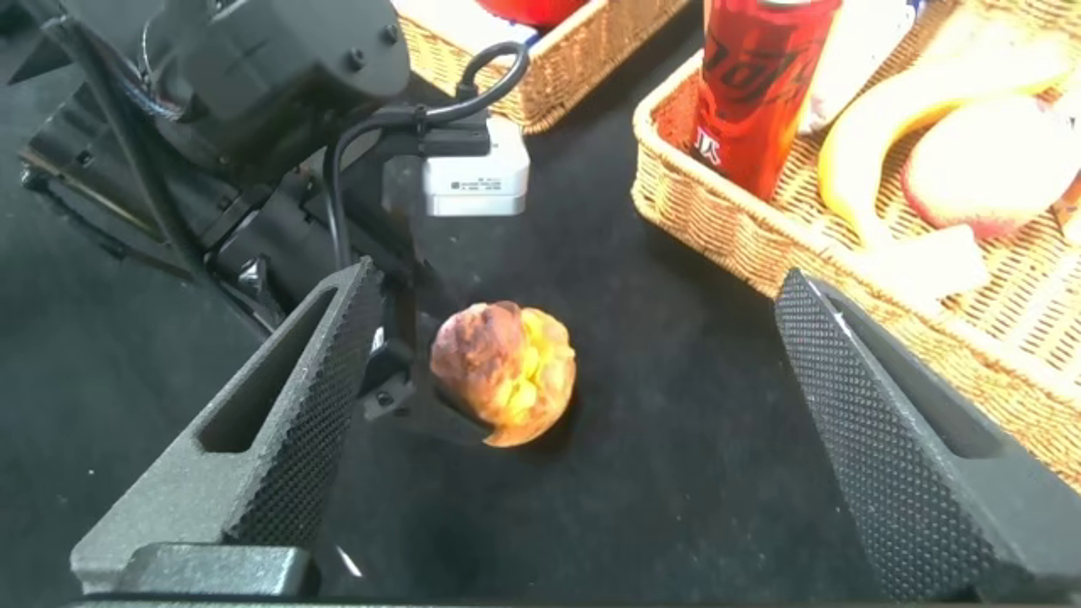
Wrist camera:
<question>To bring the woven wicker basket at 718,220 over to the yellow banana, does the robot need to move it down or up in the image?</question>
<answer>up</answer>
<question>In the picture, would the woven wicker basket at 718,220 be moved right or left to get to the food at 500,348?</question>
<answer>left</answer>
<question>Check this for me: is the food narrower than 10 cm? (Y/N)</question>
<answer>Y.</answer>
